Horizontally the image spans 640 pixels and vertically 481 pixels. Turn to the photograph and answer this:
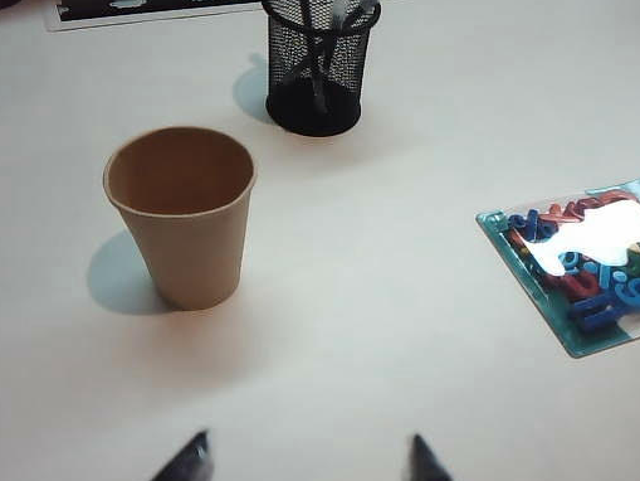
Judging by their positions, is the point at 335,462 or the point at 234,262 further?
the point at 234,262

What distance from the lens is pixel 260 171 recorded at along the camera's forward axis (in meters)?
0.447

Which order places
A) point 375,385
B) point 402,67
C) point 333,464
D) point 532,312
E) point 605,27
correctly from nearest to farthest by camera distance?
1. point 333,464
2. point 375,385
3. point 532,312
4. point 402,67
5. point 605,27

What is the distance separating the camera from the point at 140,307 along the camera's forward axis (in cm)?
35.9

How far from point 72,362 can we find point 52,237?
97 millimetres

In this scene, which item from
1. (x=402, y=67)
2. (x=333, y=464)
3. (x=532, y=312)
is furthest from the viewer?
(x=402, y=67)

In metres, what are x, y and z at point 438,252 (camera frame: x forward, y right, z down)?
(0.403, 0.085, 0.009)

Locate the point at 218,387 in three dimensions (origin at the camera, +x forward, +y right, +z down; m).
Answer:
(0.327, -0.057, 0.082)

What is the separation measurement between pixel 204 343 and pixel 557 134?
36.2cm

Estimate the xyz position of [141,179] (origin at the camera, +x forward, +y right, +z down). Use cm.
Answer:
(33.3, -10.1, -3.5)

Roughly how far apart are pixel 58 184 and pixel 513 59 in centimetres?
44.8

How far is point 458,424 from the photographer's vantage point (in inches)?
12.59

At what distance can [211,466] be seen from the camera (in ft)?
0.982

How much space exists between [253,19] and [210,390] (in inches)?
16.28

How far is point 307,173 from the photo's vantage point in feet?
1.473

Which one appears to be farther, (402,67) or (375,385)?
(402,67)

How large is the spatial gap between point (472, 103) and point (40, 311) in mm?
392

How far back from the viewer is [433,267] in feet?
1.293

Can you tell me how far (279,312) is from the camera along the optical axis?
0.362m

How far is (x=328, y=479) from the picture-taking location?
0.975ft

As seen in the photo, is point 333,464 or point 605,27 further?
point 605,27

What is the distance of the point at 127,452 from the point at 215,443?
0.043 meters

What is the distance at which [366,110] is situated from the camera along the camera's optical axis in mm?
509
